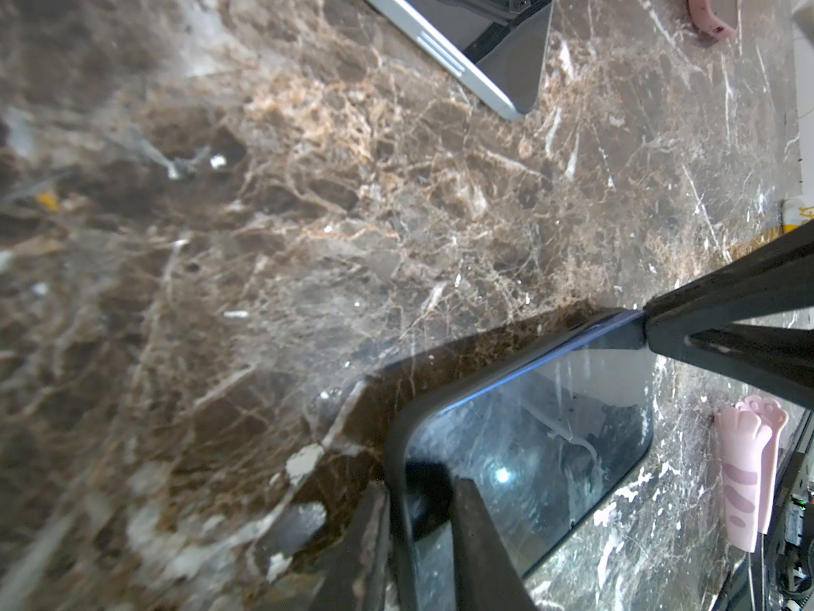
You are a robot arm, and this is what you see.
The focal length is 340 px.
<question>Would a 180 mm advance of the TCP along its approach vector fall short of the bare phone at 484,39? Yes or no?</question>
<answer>No.</answer>
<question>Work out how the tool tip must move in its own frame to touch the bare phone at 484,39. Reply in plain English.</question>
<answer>Using the gripper's own axes, the move from the fingertips to the bare phone at 484,39 is 0.9 in to the right, 4.4 in up and 3.1 in forward.</answer>
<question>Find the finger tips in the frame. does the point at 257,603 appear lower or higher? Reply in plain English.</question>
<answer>In the frame, the point at 257,603 appears lower than the finger tips.</answer>
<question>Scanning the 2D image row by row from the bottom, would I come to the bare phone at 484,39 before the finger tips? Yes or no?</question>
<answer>No.</answer>
